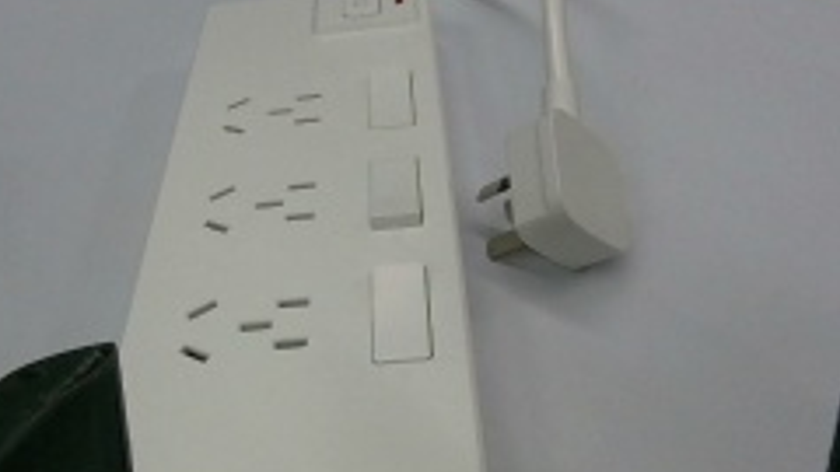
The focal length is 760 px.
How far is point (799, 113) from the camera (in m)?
0.255
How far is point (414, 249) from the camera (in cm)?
19.7
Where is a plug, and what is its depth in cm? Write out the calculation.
Pixel: (565, 204)
Edge pixels: (537, 123), (564, 267)
Span in the image = √((564 - 537)² + (267 - 123)²) = 147 px
True span ≈ 4.0 cm
Distance = focal length × true span / span in the image = 760 × 4.0 / 147 = 20.7 cm
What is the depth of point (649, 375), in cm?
19.5
